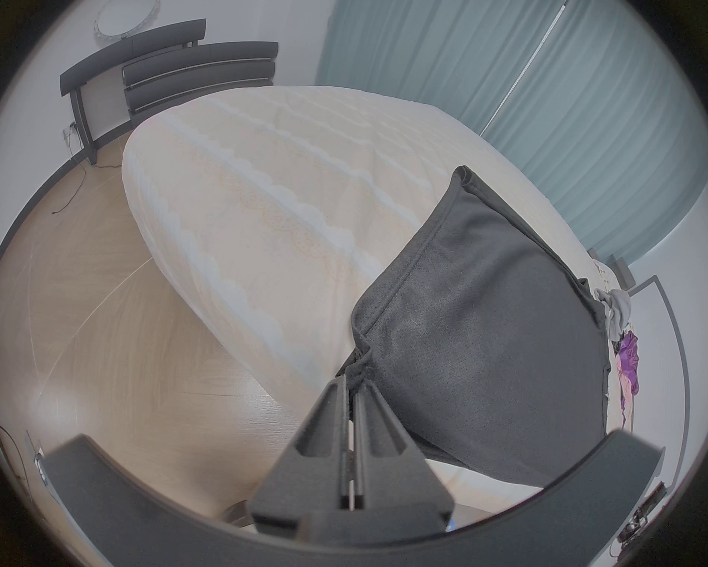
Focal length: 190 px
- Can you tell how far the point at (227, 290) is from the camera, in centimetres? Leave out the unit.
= 10.6
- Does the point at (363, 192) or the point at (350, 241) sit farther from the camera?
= point at (363, 192)
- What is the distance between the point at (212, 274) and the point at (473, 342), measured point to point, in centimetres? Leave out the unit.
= 18.7
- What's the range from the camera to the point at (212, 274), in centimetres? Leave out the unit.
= 10.7
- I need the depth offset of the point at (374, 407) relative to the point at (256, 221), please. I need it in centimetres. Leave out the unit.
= -5.3
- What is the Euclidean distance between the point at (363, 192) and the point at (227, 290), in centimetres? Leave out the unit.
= 13.5
